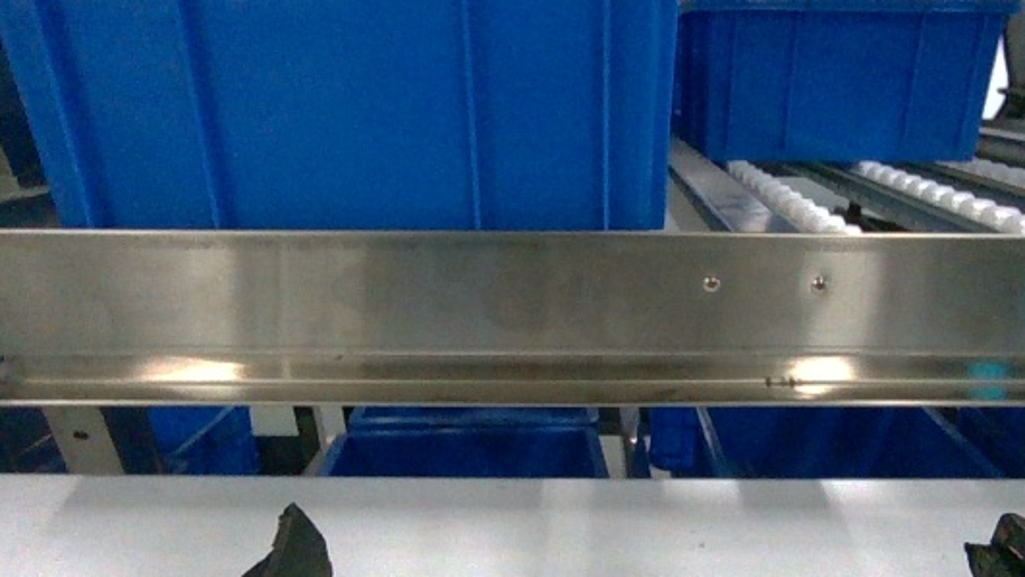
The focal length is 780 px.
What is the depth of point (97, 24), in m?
0.37
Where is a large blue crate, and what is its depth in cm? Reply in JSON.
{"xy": [271, 62], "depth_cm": 37.4}
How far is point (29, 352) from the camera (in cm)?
42.3
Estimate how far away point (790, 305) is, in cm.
41.9
